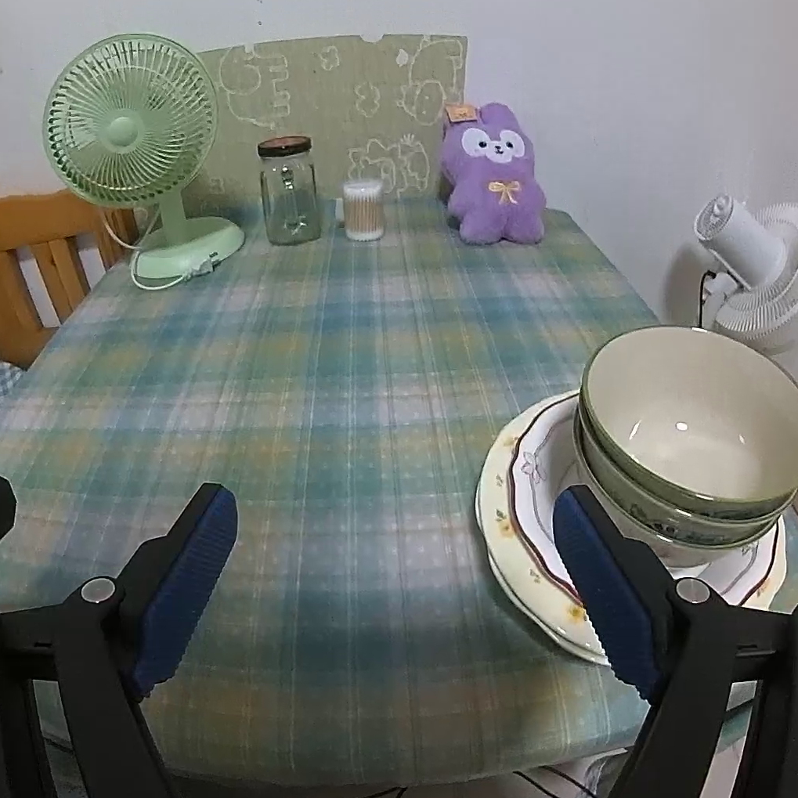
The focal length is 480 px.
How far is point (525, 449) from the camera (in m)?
0.275
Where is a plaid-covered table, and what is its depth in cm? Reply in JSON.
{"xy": [319, 375], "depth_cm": 41.2}
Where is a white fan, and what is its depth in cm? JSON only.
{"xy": [758, 265], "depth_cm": 59.8}
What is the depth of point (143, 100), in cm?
40.8
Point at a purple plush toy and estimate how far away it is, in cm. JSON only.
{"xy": [496, 179], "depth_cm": 59.4}
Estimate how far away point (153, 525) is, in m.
0.287
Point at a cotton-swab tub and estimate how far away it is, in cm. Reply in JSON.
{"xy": [362, 211], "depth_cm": 60.9}
